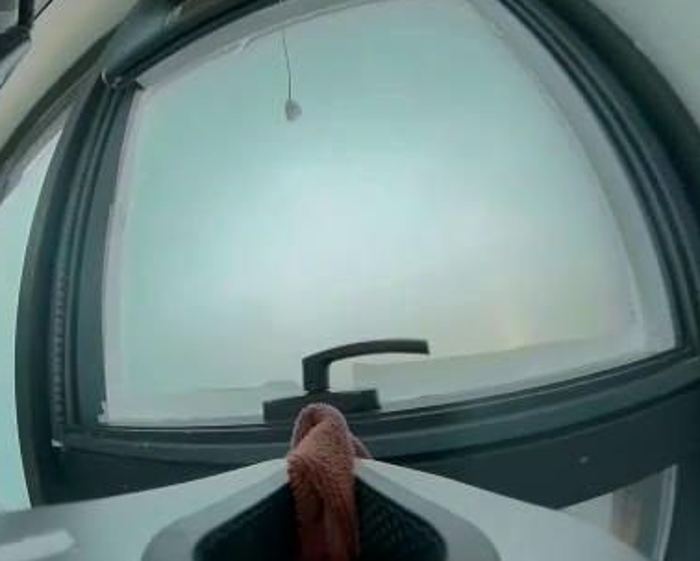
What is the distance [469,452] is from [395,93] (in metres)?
0.450

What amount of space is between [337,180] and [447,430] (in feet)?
0.998

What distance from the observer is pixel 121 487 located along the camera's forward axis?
22.3cm

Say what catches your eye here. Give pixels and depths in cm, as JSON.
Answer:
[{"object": "black handle", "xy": [369, 349], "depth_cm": 24.9}]

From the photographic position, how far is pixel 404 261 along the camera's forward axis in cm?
31.0

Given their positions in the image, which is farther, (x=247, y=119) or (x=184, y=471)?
(x=247, y=119)

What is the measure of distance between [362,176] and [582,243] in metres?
0.275

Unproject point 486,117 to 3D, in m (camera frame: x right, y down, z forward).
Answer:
(0.183, -0.224, 0.347)

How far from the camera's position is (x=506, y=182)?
1.041 ft

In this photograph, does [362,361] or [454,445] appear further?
[362,361]

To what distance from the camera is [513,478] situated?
0.176 meters

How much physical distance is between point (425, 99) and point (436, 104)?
1.9cm

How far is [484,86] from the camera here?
363 millimetres

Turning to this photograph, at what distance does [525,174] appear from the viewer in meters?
0.316

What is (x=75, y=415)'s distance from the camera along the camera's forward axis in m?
0.276

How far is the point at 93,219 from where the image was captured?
1.294 feet

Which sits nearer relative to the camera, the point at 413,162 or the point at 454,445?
the point at 454,445

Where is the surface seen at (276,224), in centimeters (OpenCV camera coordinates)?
(-9.2, -7.2, 35.3)
